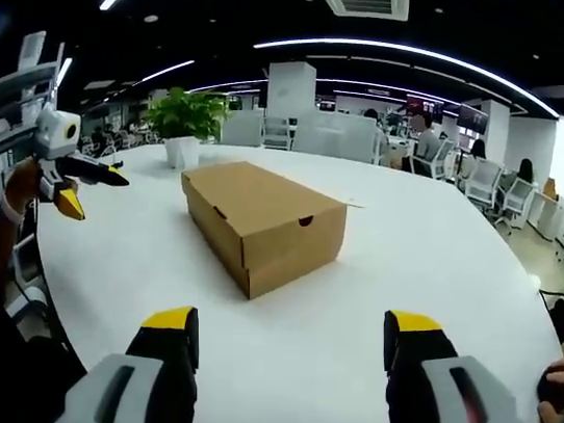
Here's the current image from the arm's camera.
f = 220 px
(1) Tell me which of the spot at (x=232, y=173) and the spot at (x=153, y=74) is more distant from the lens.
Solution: spot at (x=153, y=74)
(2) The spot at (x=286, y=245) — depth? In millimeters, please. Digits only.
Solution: 248
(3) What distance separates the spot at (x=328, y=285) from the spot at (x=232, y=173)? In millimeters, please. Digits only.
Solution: 275
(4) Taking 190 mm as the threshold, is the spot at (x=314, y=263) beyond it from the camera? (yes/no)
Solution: yes
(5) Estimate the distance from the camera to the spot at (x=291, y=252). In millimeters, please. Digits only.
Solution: 258
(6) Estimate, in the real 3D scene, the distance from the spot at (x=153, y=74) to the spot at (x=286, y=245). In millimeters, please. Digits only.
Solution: 6082
